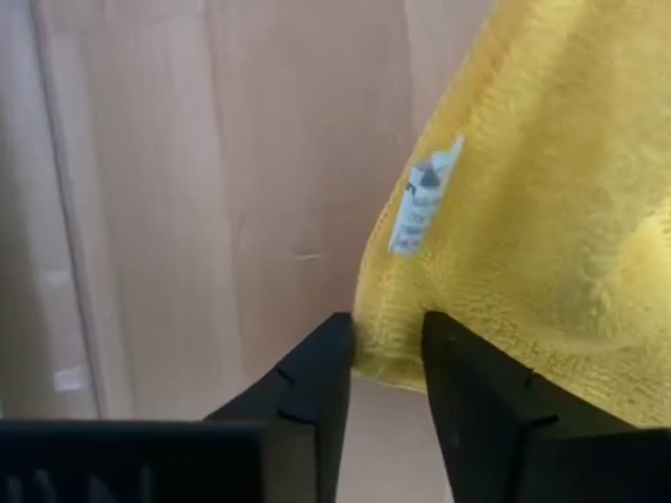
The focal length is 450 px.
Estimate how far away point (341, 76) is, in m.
0.099
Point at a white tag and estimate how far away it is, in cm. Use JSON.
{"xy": [431, 172], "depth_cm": 9.1}
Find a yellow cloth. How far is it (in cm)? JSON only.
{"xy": [604, 256], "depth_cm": 8.9}
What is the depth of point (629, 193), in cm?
8.7
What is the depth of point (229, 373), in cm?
10.9
